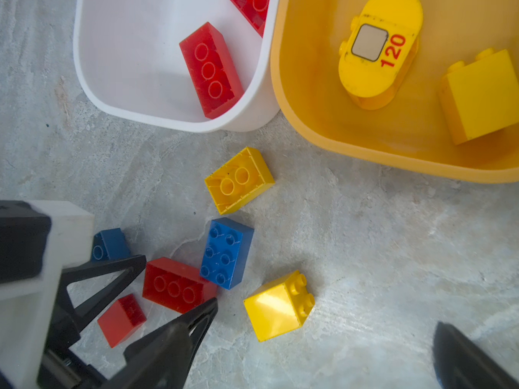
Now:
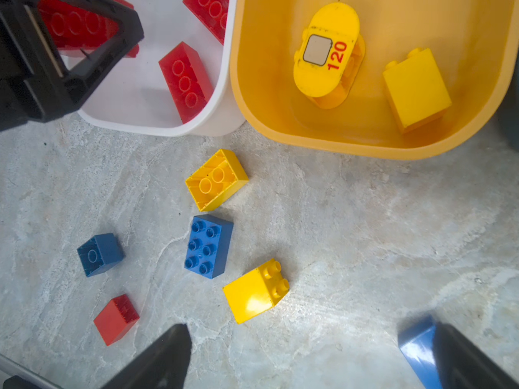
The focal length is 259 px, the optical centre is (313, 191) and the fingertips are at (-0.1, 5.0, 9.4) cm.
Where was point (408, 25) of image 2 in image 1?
[472, 19]
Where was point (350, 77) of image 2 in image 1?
[401, 75]
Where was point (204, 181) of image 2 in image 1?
[226, 182]
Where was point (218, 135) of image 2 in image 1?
[242, 131]
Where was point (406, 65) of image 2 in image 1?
[475, 68]
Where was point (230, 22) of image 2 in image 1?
[273, 5]
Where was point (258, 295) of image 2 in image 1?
[283, 313]
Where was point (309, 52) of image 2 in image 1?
[359, 45]
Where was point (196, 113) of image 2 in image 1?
[223, 107]
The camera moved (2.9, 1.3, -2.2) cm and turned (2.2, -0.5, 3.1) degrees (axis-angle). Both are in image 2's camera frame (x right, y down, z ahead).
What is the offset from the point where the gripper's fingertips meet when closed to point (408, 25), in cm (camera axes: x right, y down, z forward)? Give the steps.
Same point in image 1: (472, 19)
Lens distortion: small
With the camera's turn undone = (472, 19) rotated by (-2.2, 0.5, -3.1) degrees = (462, 24)
Disparity in x = 462 - 408 = 54 px
Pixels from centre = 462 - 313 = 149 px
Depth = (focal length * move right - pixels from centre * move ahead) / disparity = (259 * 2.9 - 149 * (-2.2)) / 54 = (751.1 - (-327.8)) / 54 = 1078.9 / 54 = 20.0 cm
Right of the camera ~ 7.5 cm
Down from the camera ~ -12.1 cm
Offset = (right, down, depth) - fingertips = (7.5, -12.1, 20.0) - (-0.1, 5.0, 9.4) = (7.6, -17.1, 10.6) cm
Between the fingers? no
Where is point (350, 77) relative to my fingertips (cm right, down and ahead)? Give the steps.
Same point in image 1: (401, 75)
Lens distortion: small
With the camera's turn undone = (401, 75) rotated by (-2.2, 0.5, -3.1) degrees = (396, 82)
Disparity in x = 396 - 350 = 46 px
Pixels from centre = 396 - 313 = 83 px
Depth = (focal length * move right - pixels from centre * move ahead) / disparity = (259 * 2.9 - 83 * (-2.2)) / 46 = (751.1 - (-182.6)) / 46 = 933.7 / 46 = 20.3 cm
Right of the camera ~ 2.9 cm
Down from the camera ~ -8.4 cm
Offset = (right, down, depth) - fingertips = (2.9, -8.4, 20.3) - (-0.1, 5.0, 9.4) = (3.0, -13.4, 10.9) cm
Between the fingers? no
